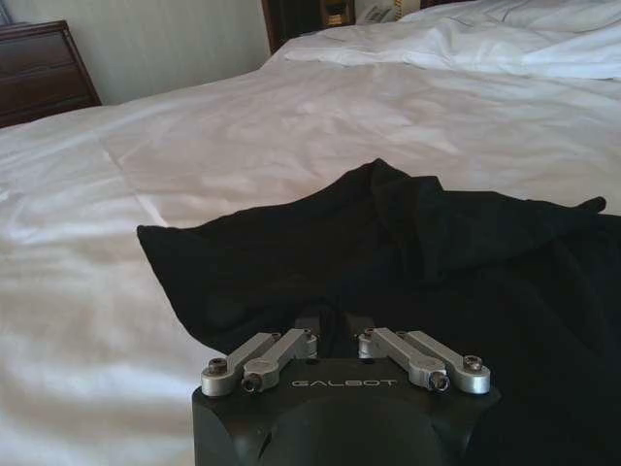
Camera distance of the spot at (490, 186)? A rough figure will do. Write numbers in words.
Forty-six centimetres
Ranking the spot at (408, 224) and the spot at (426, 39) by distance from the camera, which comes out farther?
The spot at (426, 39)
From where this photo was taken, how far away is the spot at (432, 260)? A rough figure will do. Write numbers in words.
Thirty-one centimetres
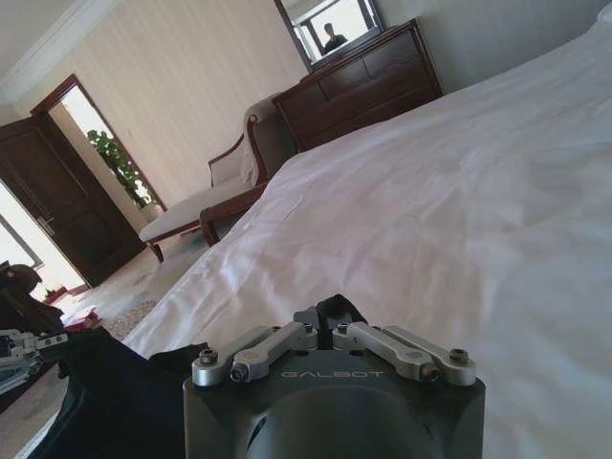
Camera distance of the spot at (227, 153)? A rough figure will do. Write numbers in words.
Three hundred seventy-six centimetres
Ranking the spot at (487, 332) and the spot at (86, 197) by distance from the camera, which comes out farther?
The spot at (86, 197)
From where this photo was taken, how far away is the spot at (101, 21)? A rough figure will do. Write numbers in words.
Three hundred fifty-five centimetres
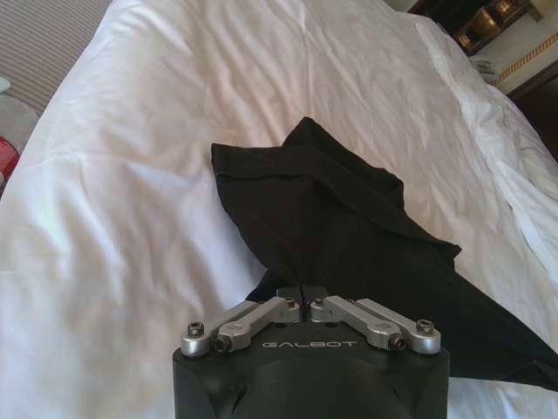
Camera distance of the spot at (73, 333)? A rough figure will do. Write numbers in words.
Twenty-three centimetres
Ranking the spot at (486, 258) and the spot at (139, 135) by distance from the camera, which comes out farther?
The spot at (486, 258)
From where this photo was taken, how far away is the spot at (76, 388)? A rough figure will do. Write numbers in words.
Twenty-two centimetres
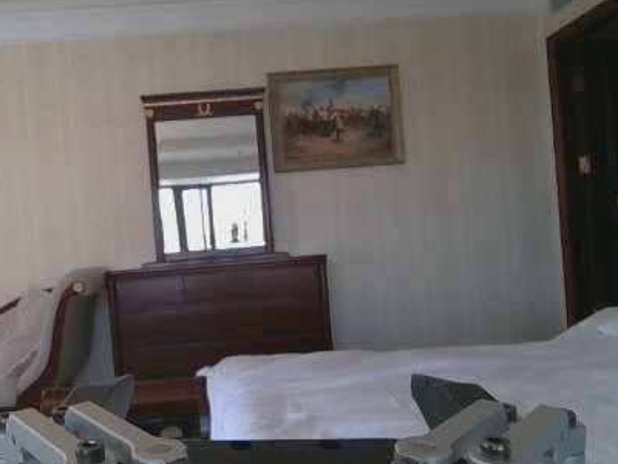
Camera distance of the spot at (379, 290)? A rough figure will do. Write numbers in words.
Three hundred seventy-nine centimetres
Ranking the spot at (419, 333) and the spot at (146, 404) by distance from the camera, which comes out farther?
The spot at (419, 333)
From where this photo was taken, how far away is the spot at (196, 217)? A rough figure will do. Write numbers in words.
Three hundred fifty-nine centimetres
